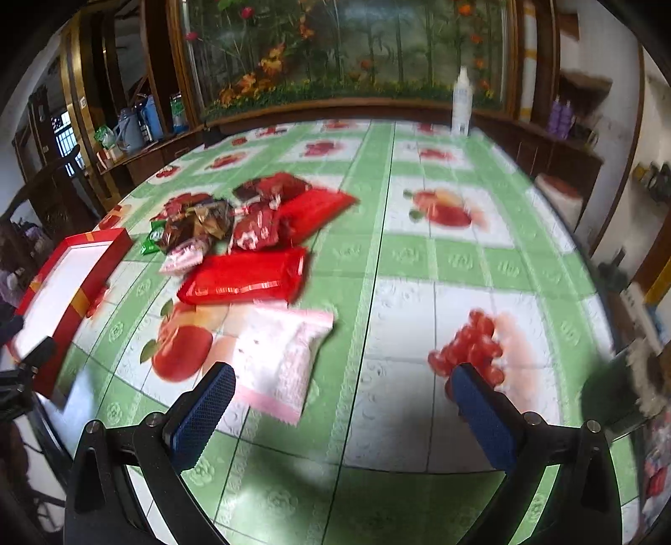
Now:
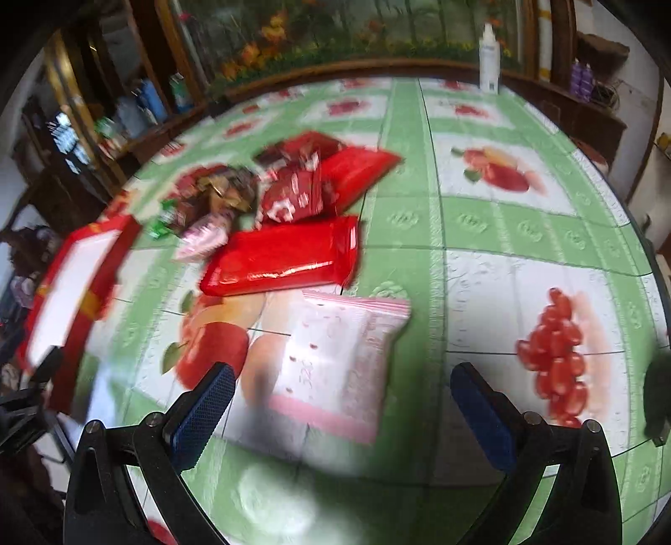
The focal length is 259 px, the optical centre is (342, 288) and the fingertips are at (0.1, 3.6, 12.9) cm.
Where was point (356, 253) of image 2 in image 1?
[301, 277]
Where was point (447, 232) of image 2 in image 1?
[382, 263]
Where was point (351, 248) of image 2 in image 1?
[298, 273]
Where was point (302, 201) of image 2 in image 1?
[264, 233]
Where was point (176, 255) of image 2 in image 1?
[161, 269]
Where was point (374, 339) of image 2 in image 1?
[302, 340]
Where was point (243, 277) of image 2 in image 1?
[213, 291]
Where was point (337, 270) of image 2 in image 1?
[285, 290]
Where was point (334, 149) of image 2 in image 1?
[301, 189]
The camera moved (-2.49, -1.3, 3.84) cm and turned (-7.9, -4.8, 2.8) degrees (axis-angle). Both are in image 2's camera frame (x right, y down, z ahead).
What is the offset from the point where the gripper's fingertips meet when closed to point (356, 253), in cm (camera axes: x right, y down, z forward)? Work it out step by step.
Same point in image 1: (301, 277)
Lens distortion: small
Corrected for the turn = (301, 277) rotated by (7.9, 4.8, -2.8) degrees = (321, 243)
Parallax in x = 321 - 356 = -35 px
Pixels from centre = 321 - 342 = -21 px
Depth = (focal length * move right - pixels from centre * move ahead) / parallax = (259 * (-2.49) - (-21) * 3.84) / (-35) = (-644.91 - (-80.64)) / (-35) = -564.27 / (-35) = 16.1 cm
Right of the camera = (x - centre x) * depth / focal length = (356 - 342) * 16.1 / 259 = 0.9 cm
Down from the camera = (y - centre y) * depth / focal length = (253 - 288) * 16.1 / 259 = -2.2 cm
From the fingertips = (right, down, depth) - fingertips = (0.9, -2.2, 16.1) - (0.1, 3.6, 12.9) = (0.8, -5.8, 3.2) cm
Would the fingertips close on that exact spot? no
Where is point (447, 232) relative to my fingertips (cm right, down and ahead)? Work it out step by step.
Same point in image 1: (382, 263)
Lens distortion: too large to triangulate
Depth by eye ≈ 16.7 cm
Right of the camera ≈ 7.3 cm
Down from the camera ≈ -3.9 cm
From the fingertips = (right, down, depth) - fingertips = (7.3, -3.9, 16.7) - (0.1, 3.6, 12.9) = (7.2, -7.5, 3.8) cm
Would the fingertips close on that exact spot? no
